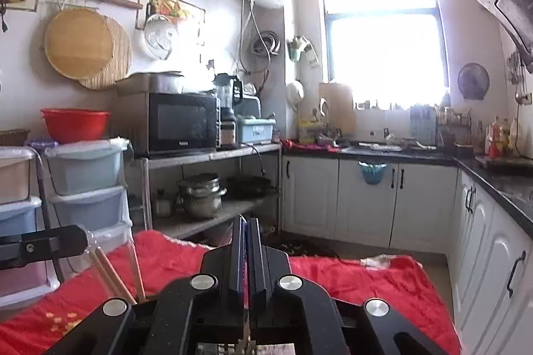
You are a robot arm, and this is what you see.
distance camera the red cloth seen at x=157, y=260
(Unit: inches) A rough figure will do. 26 inches from the camera.
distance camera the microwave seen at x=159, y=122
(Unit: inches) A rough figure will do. 44 inches from the camera.
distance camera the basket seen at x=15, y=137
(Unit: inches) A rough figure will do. 28 inches from the camera.
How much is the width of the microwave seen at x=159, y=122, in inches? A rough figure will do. Roughly 10 inches.
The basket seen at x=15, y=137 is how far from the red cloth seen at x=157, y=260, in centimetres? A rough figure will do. They're about 64 centimetres apart.
